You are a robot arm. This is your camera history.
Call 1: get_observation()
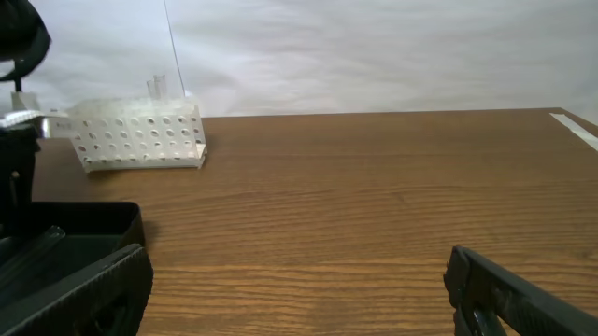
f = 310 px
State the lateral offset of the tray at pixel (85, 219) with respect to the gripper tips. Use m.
Left 0.248 metres.
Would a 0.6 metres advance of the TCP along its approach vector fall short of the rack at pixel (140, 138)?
No.
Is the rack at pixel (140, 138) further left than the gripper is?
Yes.
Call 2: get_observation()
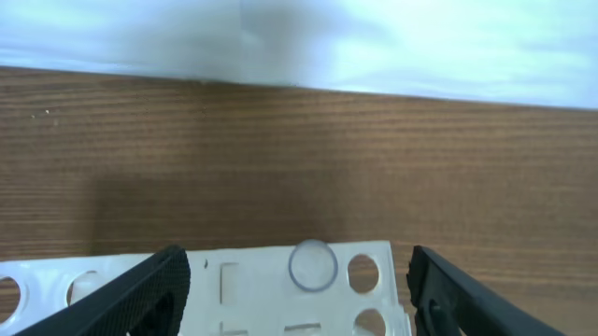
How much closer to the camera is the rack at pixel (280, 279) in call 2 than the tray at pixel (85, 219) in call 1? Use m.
0.200 metres.
